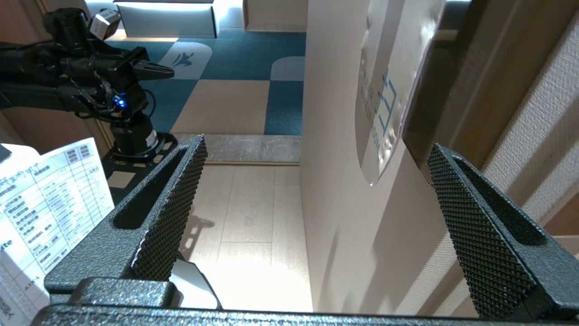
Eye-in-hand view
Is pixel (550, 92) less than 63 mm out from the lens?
no
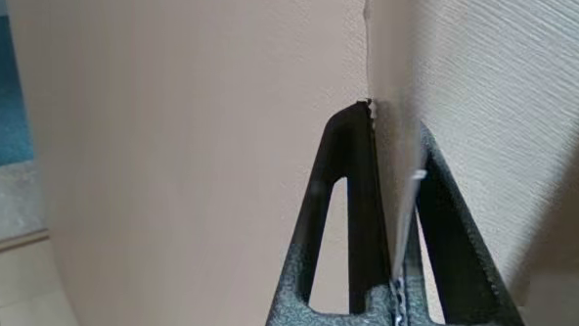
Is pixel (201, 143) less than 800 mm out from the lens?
yes
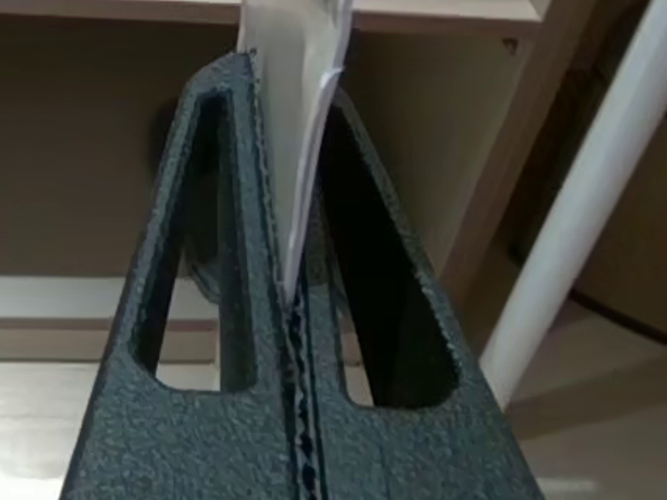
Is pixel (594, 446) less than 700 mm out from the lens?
no
